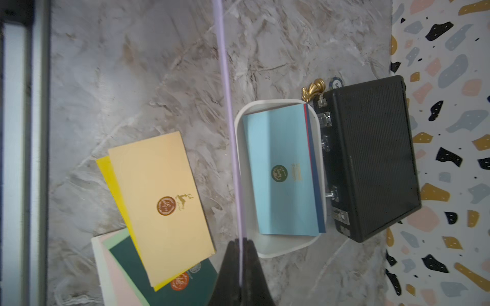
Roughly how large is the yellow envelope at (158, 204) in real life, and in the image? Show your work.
Actual size ≈ 22.8 cm
Opposite edges: (139, 141), (179, 274)
Apparent size = √((179 − 139)² + (274 − 141)²) = 139 px
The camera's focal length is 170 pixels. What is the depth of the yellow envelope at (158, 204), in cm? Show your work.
Depth = focal length × actual size / apparent size = 170 × 22.8 / 139 = 27.9 cm
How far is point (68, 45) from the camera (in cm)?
25.8
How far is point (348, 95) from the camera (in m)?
0.34
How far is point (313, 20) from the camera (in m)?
0.39
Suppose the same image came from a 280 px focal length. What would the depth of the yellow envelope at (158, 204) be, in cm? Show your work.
Depth = focal length × actual size / apparent size = 280 × 22.8 / 139 = 45.9 cm
